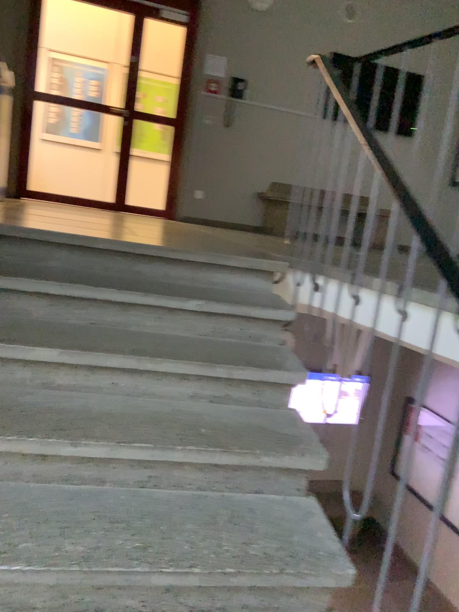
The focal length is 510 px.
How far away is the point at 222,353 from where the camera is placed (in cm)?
189

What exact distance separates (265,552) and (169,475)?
36 cm

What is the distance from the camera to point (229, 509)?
4.83ft

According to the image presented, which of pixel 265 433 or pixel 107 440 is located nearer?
pixel 107 440

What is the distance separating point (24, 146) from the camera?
4043 millimetres

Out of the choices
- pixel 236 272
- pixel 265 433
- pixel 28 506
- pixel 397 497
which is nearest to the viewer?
pixel 397 497

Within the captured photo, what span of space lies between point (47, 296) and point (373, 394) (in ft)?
4.27

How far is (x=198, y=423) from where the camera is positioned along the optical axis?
1646 mm

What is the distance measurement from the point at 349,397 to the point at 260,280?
88 centimetres

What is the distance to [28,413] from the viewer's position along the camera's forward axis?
1536 millimetres

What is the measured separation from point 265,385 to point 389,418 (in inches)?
26.2

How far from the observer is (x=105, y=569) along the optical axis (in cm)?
121

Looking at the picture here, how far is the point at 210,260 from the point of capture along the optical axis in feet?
7.67

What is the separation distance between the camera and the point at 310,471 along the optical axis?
151 cm

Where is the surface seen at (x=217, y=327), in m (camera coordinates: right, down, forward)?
(-0.04, 0.11, 2.05)

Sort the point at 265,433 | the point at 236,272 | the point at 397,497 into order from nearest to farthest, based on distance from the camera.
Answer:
the point at 397,497, the point at 265,433, the point at 236,272

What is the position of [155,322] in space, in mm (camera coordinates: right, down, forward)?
(-289, 93, 2012)

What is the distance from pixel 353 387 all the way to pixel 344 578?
53cm

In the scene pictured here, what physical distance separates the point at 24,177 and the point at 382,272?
3.36 meters

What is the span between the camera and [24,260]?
2.12m

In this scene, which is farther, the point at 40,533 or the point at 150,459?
the point at 150,459

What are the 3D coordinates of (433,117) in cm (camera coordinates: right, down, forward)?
(77, -69, 193)
